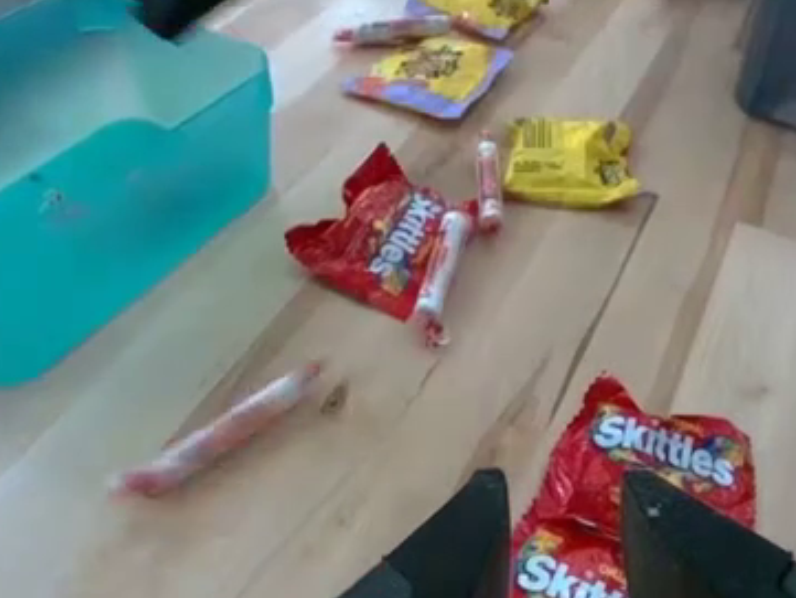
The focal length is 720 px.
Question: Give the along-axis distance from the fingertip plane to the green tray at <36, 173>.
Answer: That'd be 27.8 centimetres.

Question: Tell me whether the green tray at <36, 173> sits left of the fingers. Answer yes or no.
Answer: yes

